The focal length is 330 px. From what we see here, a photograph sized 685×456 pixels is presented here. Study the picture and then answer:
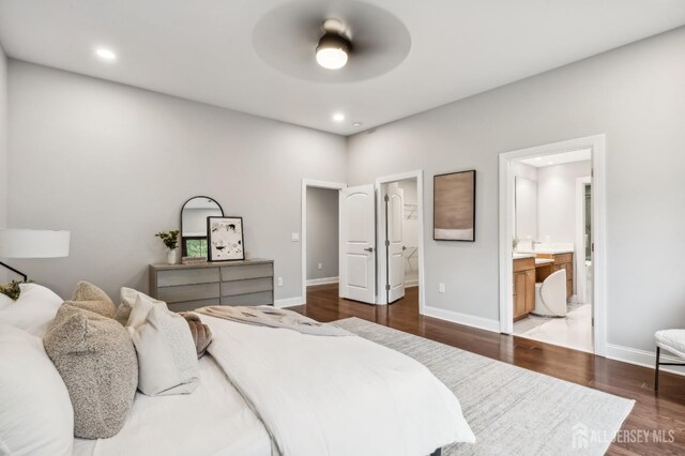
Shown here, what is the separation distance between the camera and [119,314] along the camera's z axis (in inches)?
71.4

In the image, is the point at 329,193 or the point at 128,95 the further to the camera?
the point at 329,193

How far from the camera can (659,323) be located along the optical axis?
2883mm

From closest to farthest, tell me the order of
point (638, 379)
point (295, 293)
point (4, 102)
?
1. point (638, 379)
2. point (4, 102)
3. point (295, 293)

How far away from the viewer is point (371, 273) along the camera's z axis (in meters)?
5.46

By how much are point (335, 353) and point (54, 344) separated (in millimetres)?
1143

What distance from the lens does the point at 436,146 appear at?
4.62 m

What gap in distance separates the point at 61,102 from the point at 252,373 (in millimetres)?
3870

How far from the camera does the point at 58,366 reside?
3.65ft

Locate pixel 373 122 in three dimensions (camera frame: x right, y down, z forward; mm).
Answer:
(480, -1660, 5234)

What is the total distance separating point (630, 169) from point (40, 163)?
18.9 feet

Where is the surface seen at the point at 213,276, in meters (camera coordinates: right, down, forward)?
(-1.56, 0.59, 4.03)

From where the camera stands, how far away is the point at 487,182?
4082 millimetres

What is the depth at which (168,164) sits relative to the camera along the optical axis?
13.8ft

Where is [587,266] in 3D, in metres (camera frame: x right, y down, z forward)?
(4.17, 0.65, 5.66)

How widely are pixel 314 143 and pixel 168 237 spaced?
2.72 metres

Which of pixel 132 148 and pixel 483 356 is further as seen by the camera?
pixel 132 148

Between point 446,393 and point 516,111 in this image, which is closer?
point 446,393

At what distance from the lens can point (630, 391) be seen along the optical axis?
2.49 metres

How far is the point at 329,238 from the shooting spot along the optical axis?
7805mm

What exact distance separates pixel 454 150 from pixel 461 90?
2.45 feet

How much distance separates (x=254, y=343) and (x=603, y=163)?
3.49 m

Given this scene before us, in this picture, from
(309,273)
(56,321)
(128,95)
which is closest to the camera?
(56,321)
